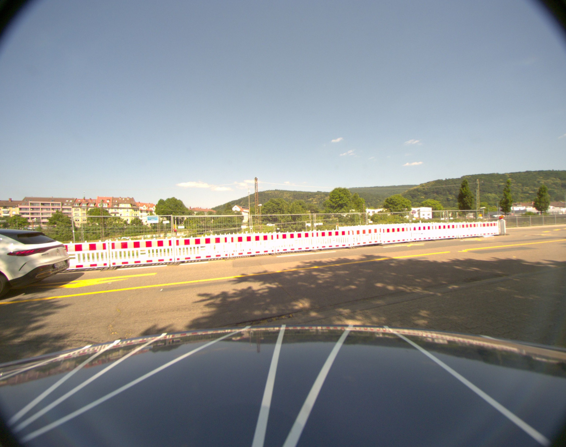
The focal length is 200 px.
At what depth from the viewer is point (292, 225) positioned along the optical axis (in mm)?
27447

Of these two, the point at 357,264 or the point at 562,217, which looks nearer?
the point at 357,264

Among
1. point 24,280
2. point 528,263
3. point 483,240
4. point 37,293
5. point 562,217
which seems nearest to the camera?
point 24,280

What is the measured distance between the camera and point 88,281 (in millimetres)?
6574

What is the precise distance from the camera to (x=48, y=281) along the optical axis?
516cm

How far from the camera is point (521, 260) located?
7.39 m

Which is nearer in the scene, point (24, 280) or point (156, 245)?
point (24, 280)

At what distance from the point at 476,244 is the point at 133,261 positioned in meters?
18.1

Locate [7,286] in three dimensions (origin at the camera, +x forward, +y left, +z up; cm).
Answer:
(462, 643, -140)

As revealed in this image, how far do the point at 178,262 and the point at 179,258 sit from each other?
2.42 metres

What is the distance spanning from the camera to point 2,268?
4574mm

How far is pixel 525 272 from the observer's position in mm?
6047

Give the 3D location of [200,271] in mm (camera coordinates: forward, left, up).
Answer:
(7634, 3205, -1742)

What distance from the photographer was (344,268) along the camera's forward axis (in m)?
7.17

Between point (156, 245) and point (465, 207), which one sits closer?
point (156, 245)

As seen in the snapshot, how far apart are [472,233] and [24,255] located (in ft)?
81.7

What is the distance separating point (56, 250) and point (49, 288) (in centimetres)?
129

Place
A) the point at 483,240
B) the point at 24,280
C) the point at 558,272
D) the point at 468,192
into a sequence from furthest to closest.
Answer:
the point at 468,192 → the point at 483,240 → the point at 558,272 → the point at 24,280

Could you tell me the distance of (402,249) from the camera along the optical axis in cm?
1102

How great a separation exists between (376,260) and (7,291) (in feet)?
35.3

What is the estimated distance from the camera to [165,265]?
8129mm

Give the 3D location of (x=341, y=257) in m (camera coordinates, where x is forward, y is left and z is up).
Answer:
(9.14, -2.66, -1.44)

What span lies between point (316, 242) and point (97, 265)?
16330mm
